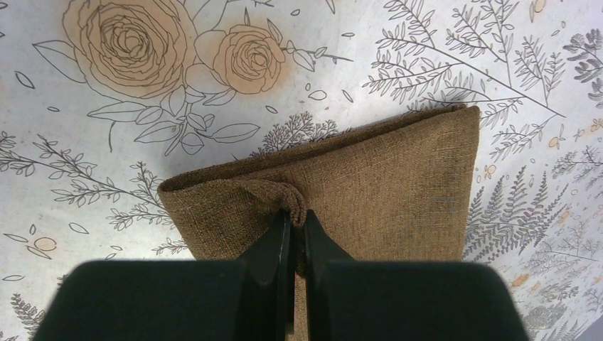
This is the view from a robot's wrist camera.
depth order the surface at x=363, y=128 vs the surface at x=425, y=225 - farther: surface at x=425, y=225
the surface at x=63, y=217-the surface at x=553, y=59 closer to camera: surface at x=63, y=217
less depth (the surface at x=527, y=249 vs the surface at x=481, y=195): surface at x=481, y=195
